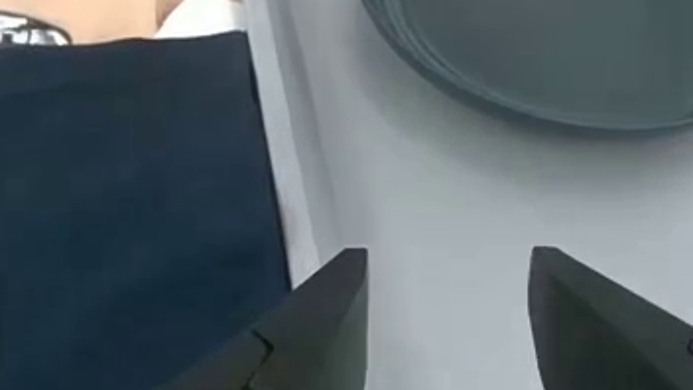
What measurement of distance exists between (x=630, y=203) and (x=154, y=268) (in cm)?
17.7

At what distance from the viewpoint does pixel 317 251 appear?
211 millimetres

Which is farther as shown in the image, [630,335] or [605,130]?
[605,130]

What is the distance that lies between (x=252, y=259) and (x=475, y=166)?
0.096 metres

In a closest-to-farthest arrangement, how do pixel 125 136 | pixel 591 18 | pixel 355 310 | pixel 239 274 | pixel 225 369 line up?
pixel 225 369
pixel 355 310
pixel 239 274
pixel 125 136
pixel 591 18

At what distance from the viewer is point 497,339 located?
21.7 centimetres

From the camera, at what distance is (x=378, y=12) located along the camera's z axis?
0.269 m

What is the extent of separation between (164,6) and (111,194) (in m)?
0.113

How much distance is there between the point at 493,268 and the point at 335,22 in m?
0.138

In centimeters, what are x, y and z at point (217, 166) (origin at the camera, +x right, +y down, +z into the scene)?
(-4.6, -1.1, 23.8)

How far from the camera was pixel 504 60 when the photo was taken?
27.7 centimetres

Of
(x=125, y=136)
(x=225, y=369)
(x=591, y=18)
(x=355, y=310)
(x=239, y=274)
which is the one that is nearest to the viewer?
(x=225, y=369)

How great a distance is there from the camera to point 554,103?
26.4 cm

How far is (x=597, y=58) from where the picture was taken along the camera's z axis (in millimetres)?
279

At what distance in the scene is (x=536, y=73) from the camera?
0.273 meters

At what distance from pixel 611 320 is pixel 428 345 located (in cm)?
14.3

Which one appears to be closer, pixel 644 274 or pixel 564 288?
pixel 564 288

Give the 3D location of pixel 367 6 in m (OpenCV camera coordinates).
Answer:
(0.009, -0.077, 0.260)

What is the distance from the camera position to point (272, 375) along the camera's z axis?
6.6 cm

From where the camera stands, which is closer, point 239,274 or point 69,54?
point 239,274

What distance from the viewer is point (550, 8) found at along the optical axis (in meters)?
0.295

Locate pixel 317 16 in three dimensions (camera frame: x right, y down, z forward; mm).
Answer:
(-13, -83, 299)

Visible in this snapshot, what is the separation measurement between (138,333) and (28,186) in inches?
2.81
